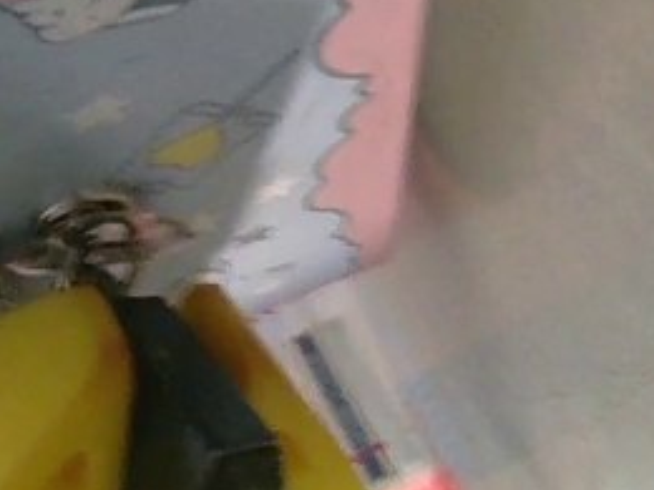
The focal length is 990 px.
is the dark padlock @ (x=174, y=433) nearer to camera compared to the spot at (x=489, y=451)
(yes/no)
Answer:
Yes
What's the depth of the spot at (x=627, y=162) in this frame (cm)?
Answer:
11.3 cm
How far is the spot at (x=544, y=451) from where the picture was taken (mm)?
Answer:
208 mm
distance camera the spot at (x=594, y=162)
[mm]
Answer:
120 mm
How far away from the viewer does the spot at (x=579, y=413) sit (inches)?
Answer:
6.8 in
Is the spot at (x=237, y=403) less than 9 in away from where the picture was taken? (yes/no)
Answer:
Yes
